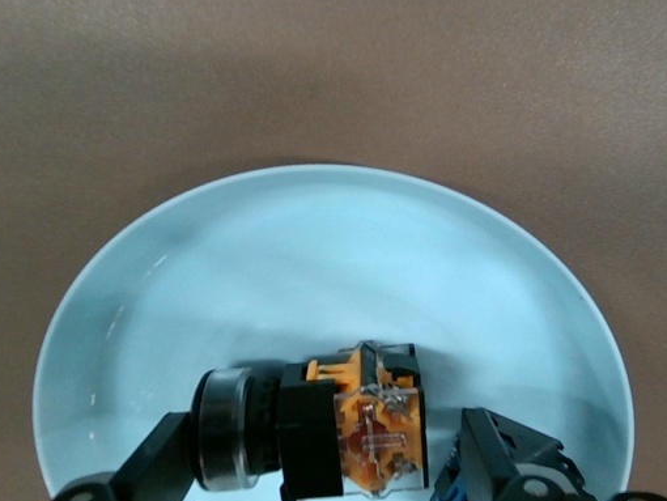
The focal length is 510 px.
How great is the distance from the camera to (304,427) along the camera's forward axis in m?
0.140

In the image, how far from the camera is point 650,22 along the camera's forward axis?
0.421 feet

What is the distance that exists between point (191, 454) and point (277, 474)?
0.044m

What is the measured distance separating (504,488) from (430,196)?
74mm

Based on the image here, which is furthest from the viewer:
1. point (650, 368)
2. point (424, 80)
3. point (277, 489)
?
point (277, 489)

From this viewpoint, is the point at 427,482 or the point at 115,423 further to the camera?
the point at 115,423

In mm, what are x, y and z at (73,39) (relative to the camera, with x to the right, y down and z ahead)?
(-73, -59, 144)

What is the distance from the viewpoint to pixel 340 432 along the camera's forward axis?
14.2 cm

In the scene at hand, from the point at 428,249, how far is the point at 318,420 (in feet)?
0.190

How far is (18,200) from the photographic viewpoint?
0.527ft

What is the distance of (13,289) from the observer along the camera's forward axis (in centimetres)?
17.1

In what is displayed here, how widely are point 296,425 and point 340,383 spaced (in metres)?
0.017

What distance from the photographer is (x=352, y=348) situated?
164mm

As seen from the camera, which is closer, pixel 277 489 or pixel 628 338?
pixel 628 338

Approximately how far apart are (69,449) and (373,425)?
101 mm

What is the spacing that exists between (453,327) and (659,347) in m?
0.068

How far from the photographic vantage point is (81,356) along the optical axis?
0.162 meters

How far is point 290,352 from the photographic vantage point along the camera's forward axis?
167mm

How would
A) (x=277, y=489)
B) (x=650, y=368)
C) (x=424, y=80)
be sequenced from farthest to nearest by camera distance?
(x=277, y=489) → (x=650, y=368) → (x=424, y=80)

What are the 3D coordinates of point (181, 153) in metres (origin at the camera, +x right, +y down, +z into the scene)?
(-0.045, -0.029, 0.151)

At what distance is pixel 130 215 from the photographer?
159 millimetres

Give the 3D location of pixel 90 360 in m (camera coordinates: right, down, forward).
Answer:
(-0.076, 0.035, 0.165)
